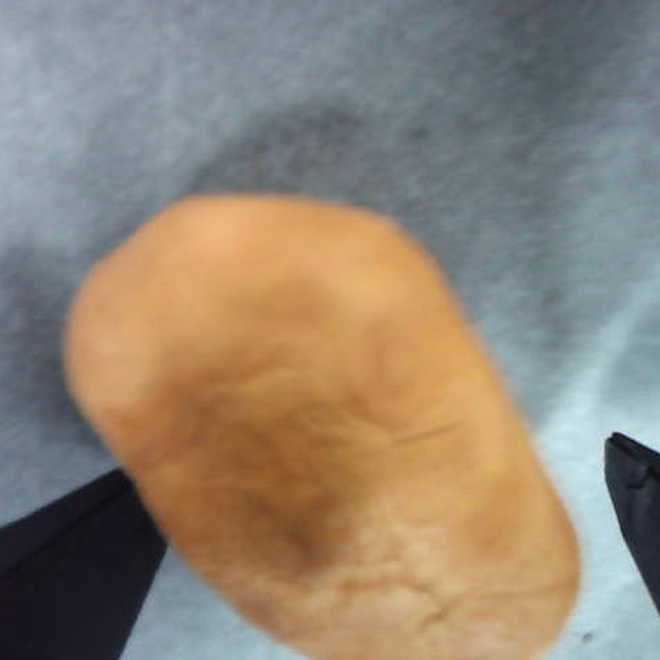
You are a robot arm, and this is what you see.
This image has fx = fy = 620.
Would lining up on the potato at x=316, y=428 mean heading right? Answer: no
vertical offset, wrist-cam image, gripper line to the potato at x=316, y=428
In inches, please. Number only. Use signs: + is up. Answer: +0.9
